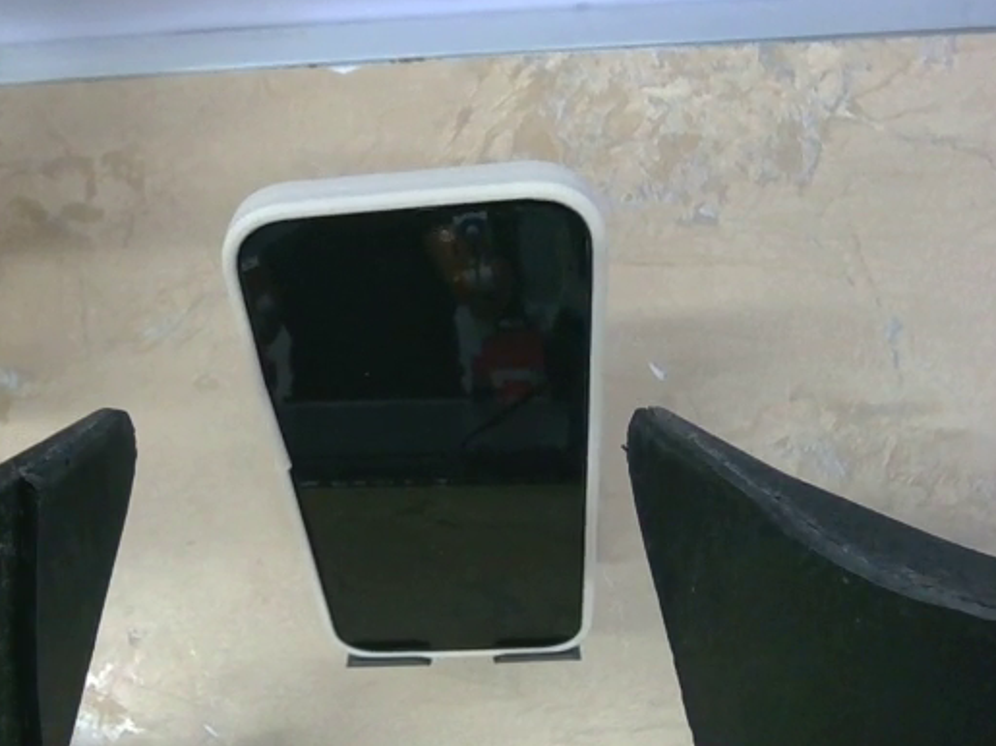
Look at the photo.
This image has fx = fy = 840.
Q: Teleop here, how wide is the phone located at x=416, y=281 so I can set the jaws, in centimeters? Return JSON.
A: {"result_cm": 7.1}
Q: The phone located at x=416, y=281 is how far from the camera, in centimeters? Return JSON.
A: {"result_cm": 16.4}
